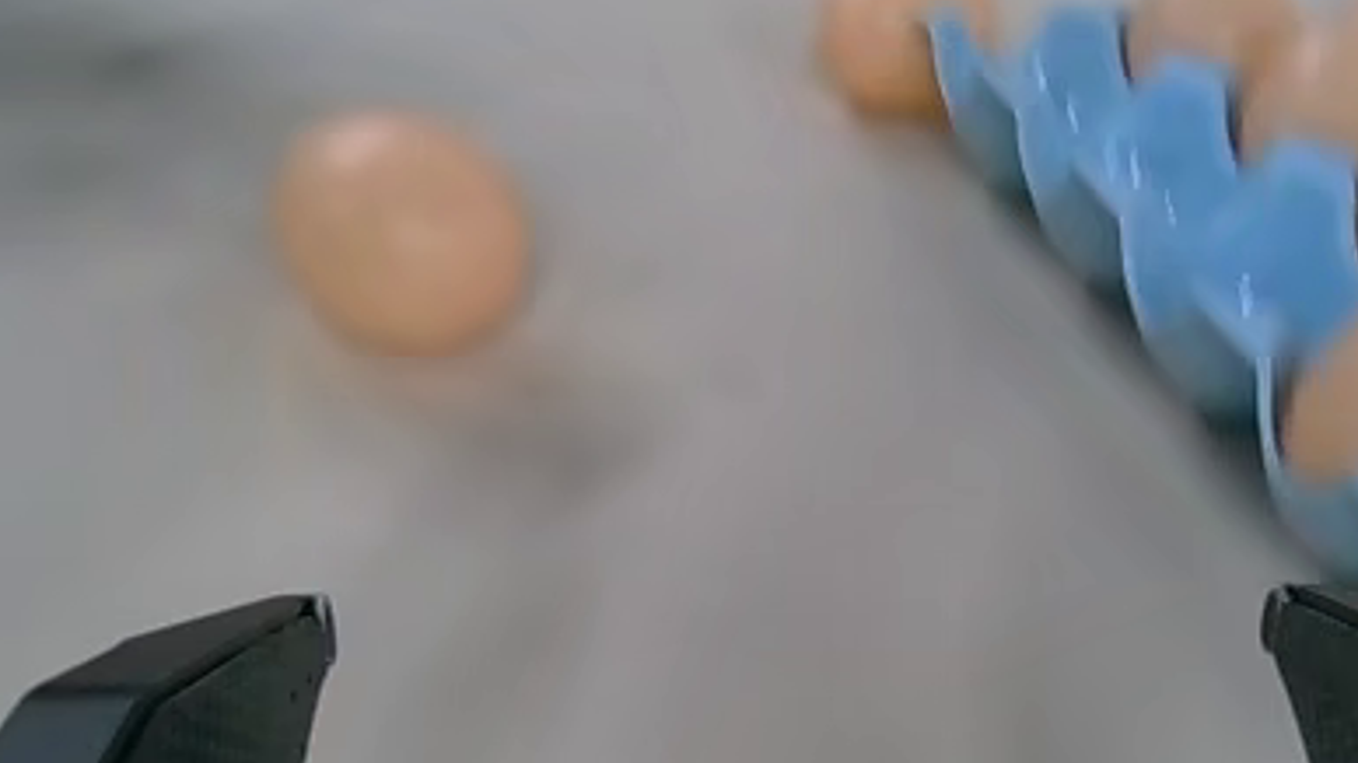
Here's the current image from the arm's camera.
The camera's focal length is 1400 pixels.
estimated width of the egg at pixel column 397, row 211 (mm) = 44
